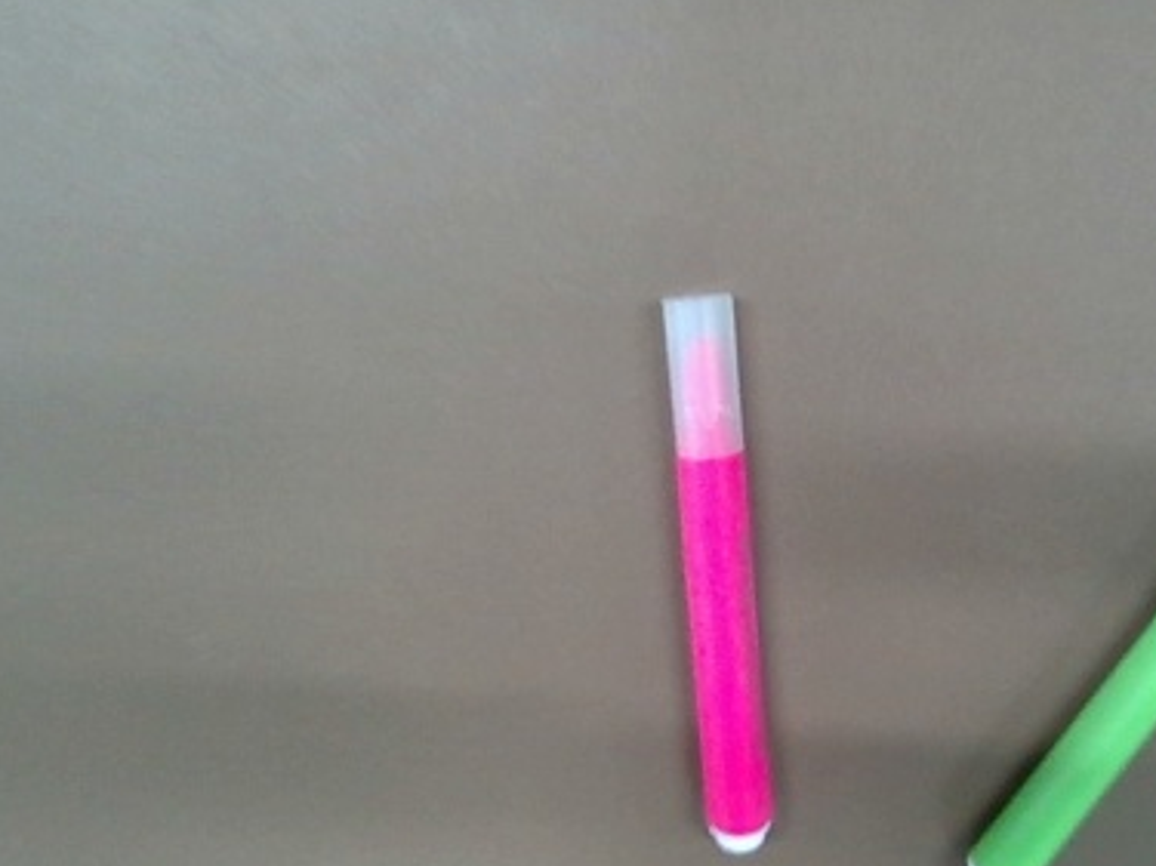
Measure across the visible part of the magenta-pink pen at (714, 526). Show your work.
Actual size: about 12.9 cm
Edge pixels: (696, 298), (741, 851)
Apparent size = sqrt((741 - 696)^2 + (851 - 298)^2) = 555 px
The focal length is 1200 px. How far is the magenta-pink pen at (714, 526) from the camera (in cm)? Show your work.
Distance = focal length * actual size / apparent size = 1200 * 12.9 / 555 = 27.9 cm
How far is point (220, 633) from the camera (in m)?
0.29
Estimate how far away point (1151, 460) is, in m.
0.27
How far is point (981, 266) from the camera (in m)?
0.27
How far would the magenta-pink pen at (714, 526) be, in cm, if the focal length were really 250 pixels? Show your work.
Distance = focal length * actual size / apparent size = 250 * 12.9 / 555 = 5.8 cm
